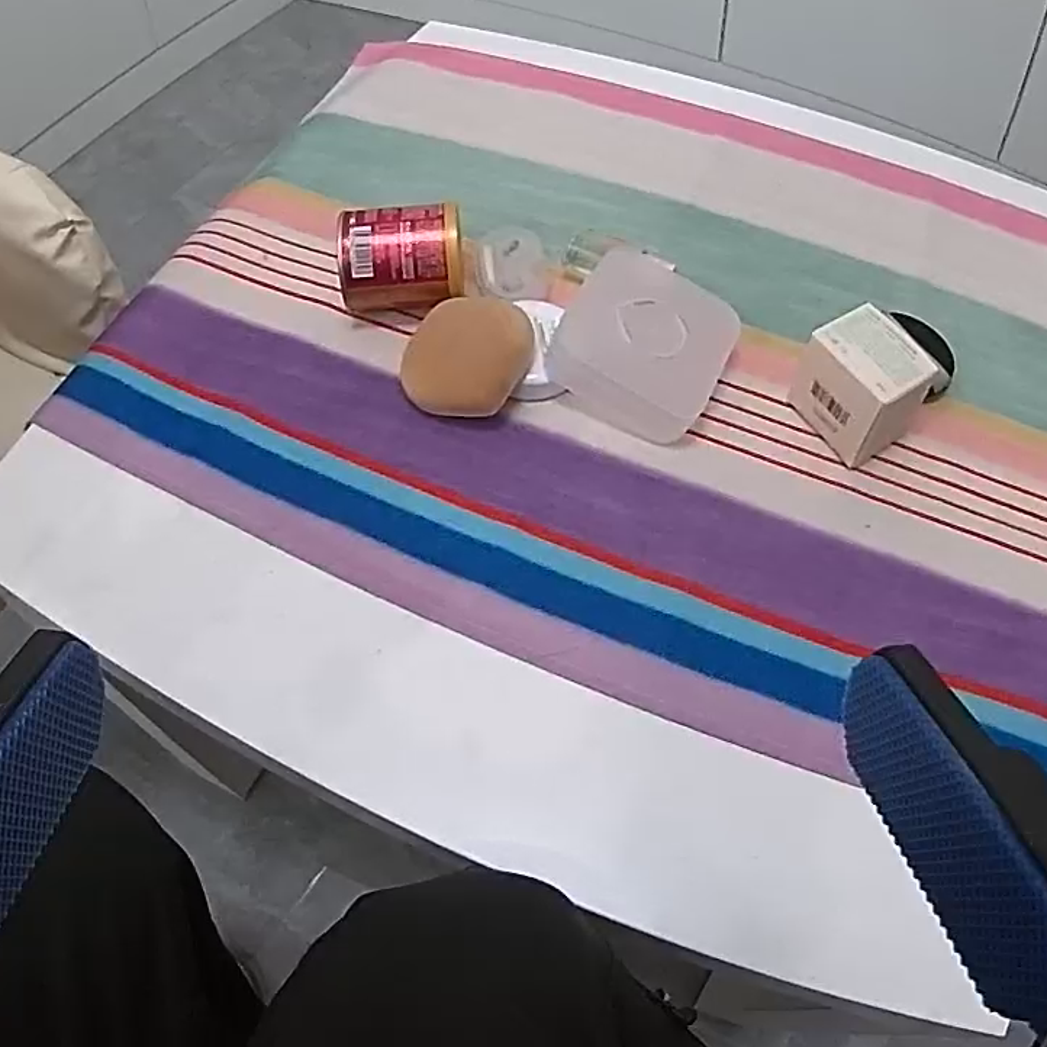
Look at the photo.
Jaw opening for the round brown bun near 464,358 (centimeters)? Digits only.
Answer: 5.7
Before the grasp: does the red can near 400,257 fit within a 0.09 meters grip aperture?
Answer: Yes.
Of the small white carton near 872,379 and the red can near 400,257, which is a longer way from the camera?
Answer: red can
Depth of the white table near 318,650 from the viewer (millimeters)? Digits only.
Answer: 385
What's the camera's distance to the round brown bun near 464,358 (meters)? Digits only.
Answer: 0.440
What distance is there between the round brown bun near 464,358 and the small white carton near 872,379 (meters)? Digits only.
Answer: 0.198
